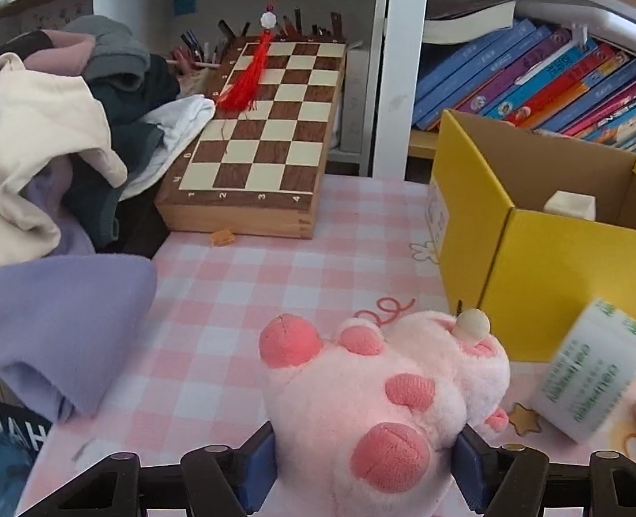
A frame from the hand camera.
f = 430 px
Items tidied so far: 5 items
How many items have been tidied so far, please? 5 items
depth check: the yellow box near (586, 272) vs the pink plush toy near (384, 405), which is farther the yellow box
How far do you reckon the pink plush toy near (384, 405) is from the pink mat near (274, 284)? No need to be exact. about 23 cm
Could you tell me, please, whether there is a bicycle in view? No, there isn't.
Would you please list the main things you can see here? Plush toy, chessboard case, yellow box, printed roll, clothes, books, pens
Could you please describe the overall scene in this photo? A gripper is holding or reaching around a pink plush toy above a table with a pink and white checked cover. On the table are a wooden chessboard case, a yellow box, a white roll with green printing and a pile of clothes. Shelves with books and pens are visible in the background.
What's the range from the camera to the pink mat near (274, 284)? No need to be exact. about 34 cm
